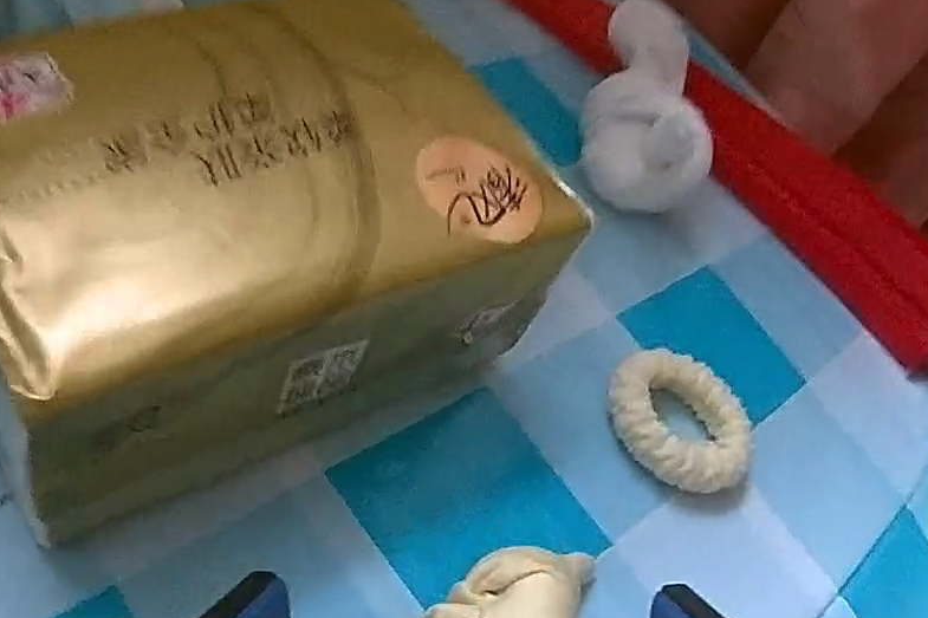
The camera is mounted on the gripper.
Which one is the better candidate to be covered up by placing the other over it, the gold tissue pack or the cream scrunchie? the cream scrunchie
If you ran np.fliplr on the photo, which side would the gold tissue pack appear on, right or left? right
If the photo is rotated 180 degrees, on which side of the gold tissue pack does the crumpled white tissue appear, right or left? left
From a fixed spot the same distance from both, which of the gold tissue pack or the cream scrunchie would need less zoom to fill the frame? the gold tissue pack
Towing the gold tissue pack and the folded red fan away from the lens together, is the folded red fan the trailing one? no
